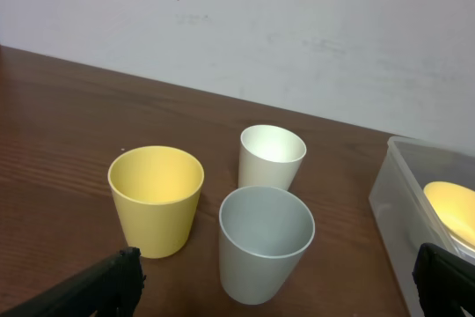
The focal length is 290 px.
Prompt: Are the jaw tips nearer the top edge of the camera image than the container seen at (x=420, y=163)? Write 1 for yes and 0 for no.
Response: 0.

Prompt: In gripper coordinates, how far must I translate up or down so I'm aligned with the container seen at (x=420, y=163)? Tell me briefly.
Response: Shift 9.9 cm down.

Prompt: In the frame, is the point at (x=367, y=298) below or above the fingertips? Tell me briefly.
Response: In the frame, the point at (x=367, y=298) is below the fingertips.

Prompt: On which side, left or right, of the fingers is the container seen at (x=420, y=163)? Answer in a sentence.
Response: In this image, the container seen at (x=420, y=163) sits on the gripper's right.

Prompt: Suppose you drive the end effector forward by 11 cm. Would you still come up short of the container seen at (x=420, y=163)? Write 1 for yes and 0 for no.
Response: 1

